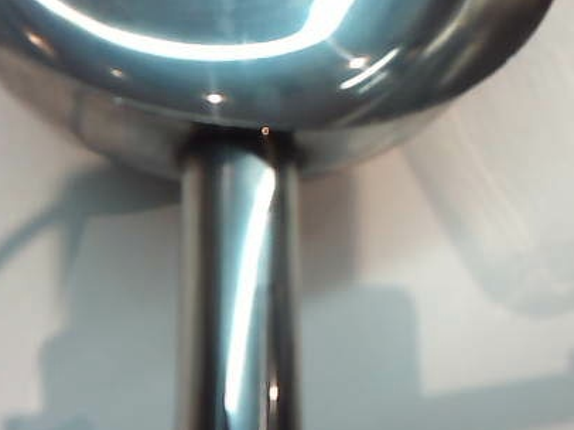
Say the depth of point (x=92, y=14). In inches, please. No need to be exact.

Roughly 5 inches.

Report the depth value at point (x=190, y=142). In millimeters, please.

Roughly 108 millimeters.

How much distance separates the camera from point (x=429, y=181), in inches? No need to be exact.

Roughly 7 inches.

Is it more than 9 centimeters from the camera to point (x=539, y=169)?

Yes.

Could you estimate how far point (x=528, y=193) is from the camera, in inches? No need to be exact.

Roughly 7 inches.

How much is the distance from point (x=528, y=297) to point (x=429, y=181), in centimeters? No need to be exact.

Roughly 4 centimeters.

